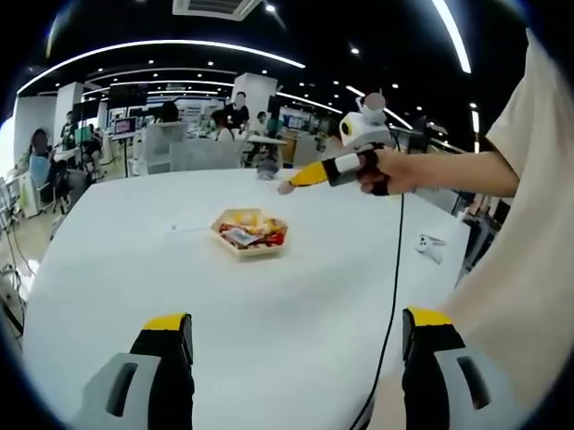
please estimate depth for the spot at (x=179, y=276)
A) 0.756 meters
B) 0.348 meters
B) 0.348 meters
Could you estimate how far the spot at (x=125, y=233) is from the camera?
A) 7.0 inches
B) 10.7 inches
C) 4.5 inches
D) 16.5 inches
D) 16.5 inches
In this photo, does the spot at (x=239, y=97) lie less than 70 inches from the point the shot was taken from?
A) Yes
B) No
B) No
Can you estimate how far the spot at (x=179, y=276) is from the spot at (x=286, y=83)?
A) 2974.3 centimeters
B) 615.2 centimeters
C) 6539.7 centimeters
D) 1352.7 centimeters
B) 615.2 centimeters
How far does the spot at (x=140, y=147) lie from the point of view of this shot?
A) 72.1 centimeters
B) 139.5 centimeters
B) 139.5 centimeters
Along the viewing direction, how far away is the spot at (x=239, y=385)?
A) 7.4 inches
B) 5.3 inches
A) 7.4 inches
